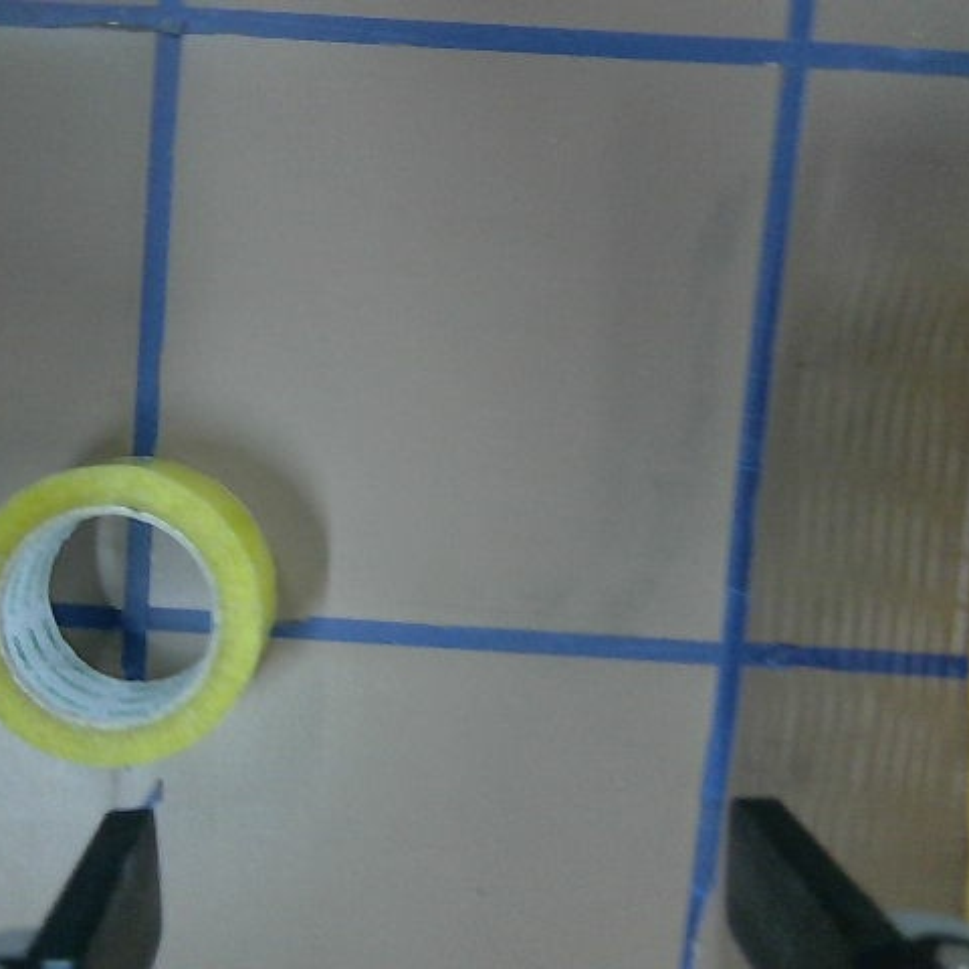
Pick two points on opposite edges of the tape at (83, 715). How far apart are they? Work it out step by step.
Physical size: about 10.8 cm
Edges: (88, 467), (147, 760)
Size in the image = sqrt((147 - 88)^2 + (760 - 467)^2) = 299 px
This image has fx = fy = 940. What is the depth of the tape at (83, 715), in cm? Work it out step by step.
Distance = focal length * physical size / size in the image = 940 * 10.8 / 299 = 34.0 cm
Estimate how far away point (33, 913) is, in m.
0.396
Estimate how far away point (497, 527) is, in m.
0.376
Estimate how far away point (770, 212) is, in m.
0.362
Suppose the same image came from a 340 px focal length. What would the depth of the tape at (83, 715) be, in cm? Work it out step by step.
Distance = focal length * physical size / size in the image = 340 * 10.8 / 299 = 12.3 cm
